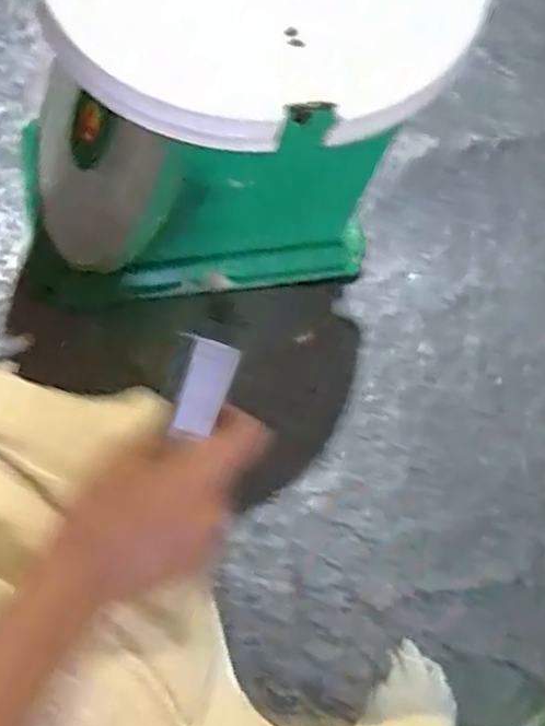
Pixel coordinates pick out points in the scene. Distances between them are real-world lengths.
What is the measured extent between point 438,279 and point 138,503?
0.362 m

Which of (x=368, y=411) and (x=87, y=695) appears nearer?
(x=87, y=695)

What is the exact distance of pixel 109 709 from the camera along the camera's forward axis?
18.05 inches

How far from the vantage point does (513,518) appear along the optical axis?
63.7cm

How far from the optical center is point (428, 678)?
1.938 ft

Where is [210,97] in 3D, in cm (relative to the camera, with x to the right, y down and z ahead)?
(-3.0, -12.4, 35.8)

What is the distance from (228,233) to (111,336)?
121 mm

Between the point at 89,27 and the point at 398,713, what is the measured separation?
18.97 inches

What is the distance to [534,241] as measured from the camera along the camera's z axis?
0.698m

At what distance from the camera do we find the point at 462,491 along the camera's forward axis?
635 mm

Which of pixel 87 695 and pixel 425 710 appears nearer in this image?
pixel 87 695

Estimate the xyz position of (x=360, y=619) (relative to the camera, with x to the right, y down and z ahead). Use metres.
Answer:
(0.056, 0.178, 0.591)

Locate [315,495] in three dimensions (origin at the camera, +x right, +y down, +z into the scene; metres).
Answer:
(0.027, 0.095, 0.602)

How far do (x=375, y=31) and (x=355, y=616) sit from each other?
396 mm

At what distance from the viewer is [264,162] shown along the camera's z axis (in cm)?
57.0

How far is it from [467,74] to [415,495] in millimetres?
371

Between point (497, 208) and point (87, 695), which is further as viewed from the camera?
point (497, 208)

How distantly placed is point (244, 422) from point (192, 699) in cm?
18.2

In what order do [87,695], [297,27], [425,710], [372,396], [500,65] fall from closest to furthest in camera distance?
1. [297,27]
2. [87,695]
3. [425,710]
4. [372,396]
5. [500,65]

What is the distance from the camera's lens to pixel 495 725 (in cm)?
58.8

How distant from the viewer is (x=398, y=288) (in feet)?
2.178

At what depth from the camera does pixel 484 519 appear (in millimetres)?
633

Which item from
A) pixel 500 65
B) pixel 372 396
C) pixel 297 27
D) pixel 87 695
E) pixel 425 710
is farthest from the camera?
pixel 500 65
